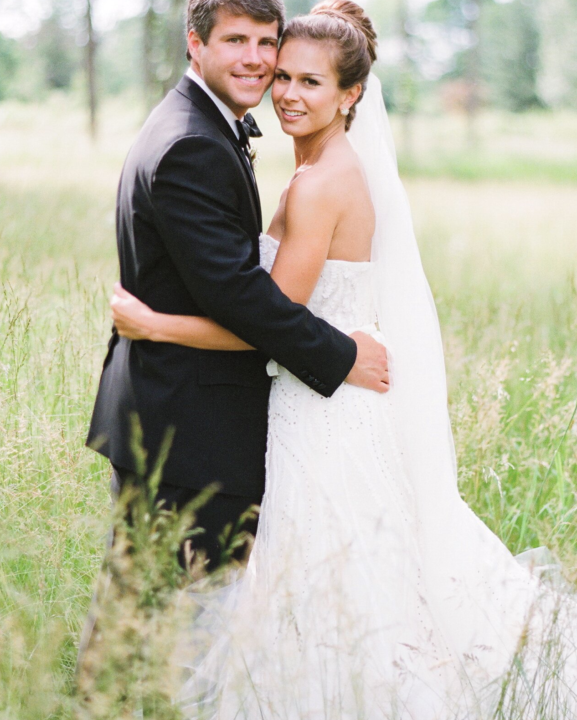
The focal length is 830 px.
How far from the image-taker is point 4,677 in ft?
7.09

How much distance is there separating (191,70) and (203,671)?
1.85 meters

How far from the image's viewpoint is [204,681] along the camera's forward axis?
258 centimetres

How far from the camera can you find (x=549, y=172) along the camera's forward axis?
21.4 meters

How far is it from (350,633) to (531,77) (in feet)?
203

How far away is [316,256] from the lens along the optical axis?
8.26ft

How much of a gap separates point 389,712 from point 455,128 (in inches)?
1301

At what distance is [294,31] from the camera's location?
261 cm

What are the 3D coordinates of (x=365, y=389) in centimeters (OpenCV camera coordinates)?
(25, 10, 267)

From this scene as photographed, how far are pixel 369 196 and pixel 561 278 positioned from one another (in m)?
5.43

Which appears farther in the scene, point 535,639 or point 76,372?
point 76,372

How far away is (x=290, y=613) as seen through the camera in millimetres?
1943

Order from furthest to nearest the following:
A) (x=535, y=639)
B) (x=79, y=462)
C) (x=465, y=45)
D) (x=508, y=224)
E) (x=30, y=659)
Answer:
1. (x=465, y=45)
2. (x=508, y=224)
3. (x=79, y=462)
4. (x=535, y=639)
5. (x=30, y=659)

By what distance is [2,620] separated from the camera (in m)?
2.42

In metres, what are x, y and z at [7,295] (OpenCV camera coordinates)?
(-1.21, -0.28, 3.54)

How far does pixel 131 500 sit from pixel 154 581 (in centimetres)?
54

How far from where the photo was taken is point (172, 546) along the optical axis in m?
1.83

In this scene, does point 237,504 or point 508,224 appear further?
point 508,224

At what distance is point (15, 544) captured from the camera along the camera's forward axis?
97.1 inches

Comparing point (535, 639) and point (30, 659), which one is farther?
point (535, 639)

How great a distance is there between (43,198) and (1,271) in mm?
4726

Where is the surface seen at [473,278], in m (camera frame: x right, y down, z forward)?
(1.61, -0.72, 7.19)

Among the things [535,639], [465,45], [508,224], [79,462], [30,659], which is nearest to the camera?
[30,659]
